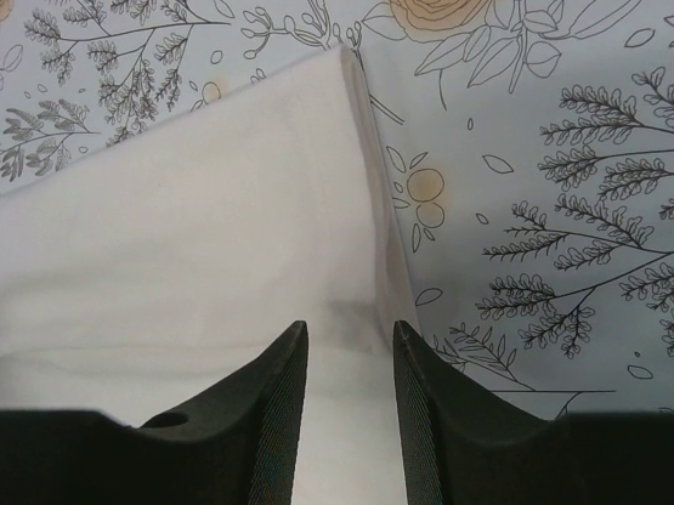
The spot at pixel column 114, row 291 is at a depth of 23.4 centimeters.
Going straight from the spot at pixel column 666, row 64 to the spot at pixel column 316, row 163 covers 10.4 centimeters.
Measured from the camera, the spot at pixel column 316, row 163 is 16.5 centimeters away.
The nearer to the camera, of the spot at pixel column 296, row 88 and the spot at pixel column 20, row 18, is the spot at pixel column 296, row 88.
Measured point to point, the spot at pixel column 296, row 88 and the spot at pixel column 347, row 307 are 7.8 centimeters apart.
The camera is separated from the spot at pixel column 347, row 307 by 17.5 centimeters.
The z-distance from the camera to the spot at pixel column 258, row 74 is 17.9 centimeters.
